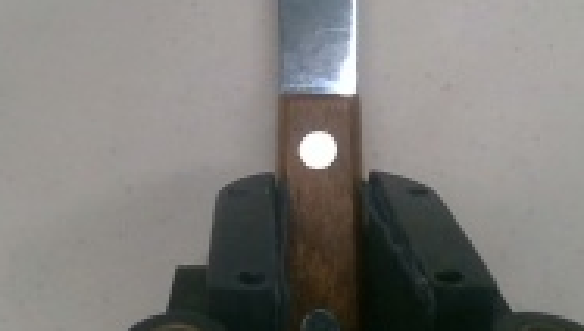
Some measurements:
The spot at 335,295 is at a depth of 9.0 cm.
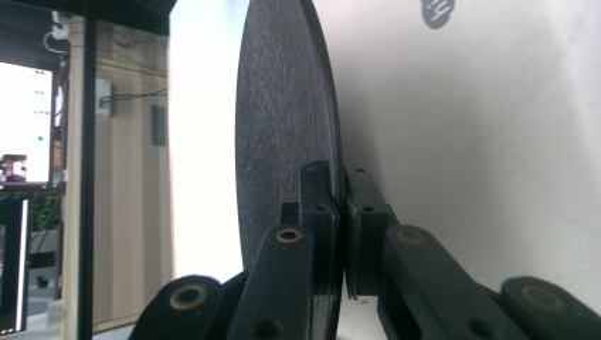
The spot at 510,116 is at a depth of 14.2 cm.
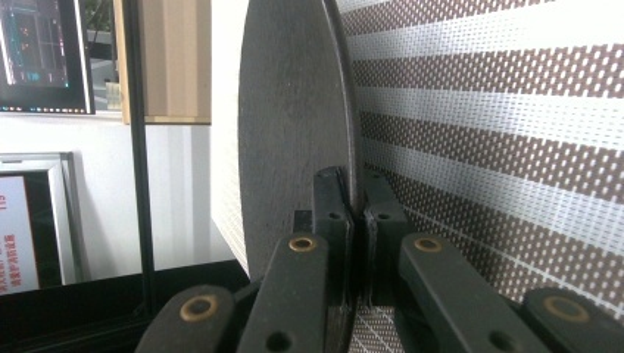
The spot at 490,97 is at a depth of 9.5 cm.
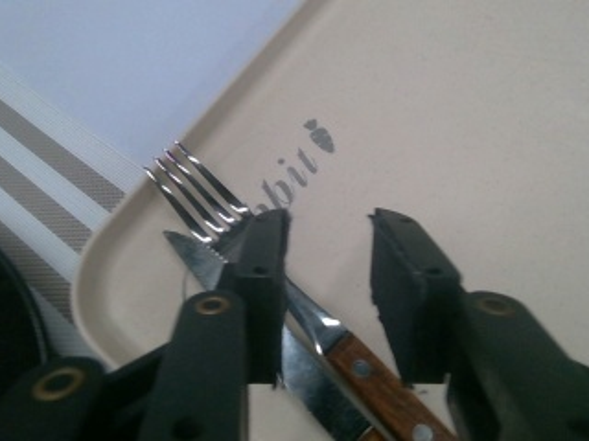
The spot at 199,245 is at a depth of 16.8 cm.
